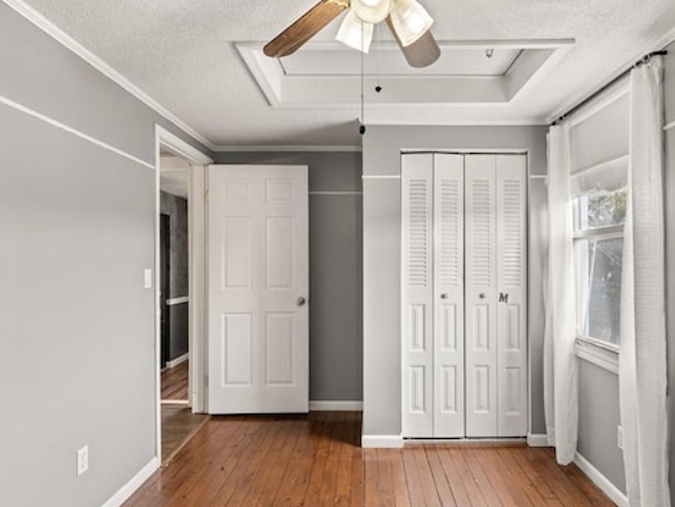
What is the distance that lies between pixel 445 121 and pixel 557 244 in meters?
1.20

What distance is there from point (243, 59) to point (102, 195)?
1.04 m

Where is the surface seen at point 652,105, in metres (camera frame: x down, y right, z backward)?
(-0.68, 1.47, -2.07)

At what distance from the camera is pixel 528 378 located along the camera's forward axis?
333 centimetres

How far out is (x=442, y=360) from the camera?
3400 mm

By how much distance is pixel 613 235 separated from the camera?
99.9 inches

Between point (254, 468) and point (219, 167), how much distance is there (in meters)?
2.52

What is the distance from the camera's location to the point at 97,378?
2483mm

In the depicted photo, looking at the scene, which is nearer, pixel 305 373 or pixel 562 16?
pixel 562 16

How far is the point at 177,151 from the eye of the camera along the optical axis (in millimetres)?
3622

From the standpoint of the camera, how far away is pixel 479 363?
3.37 m

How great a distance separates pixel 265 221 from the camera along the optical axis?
4.19 metres

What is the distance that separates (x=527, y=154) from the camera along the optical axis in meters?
3.40

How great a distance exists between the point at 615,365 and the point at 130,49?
10.1 ft

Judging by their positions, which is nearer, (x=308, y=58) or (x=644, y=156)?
(x=644, y=156)

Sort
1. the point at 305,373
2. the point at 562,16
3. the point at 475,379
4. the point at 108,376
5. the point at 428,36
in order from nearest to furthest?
the point at 428,36 < the point at 562,16 < the point at 108,376 < the point at 475,379 < the point at 305,373

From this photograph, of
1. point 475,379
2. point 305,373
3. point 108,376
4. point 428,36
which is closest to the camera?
point 428,36

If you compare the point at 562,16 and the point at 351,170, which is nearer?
the point at 562,16

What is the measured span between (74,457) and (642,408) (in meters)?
2.67

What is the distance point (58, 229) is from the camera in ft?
7.25

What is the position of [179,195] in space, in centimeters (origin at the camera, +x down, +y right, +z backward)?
(-83, -226, -689)

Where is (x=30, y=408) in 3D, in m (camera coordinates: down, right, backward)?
(0.65, -1.27, -2.01)

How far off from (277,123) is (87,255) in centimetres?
178
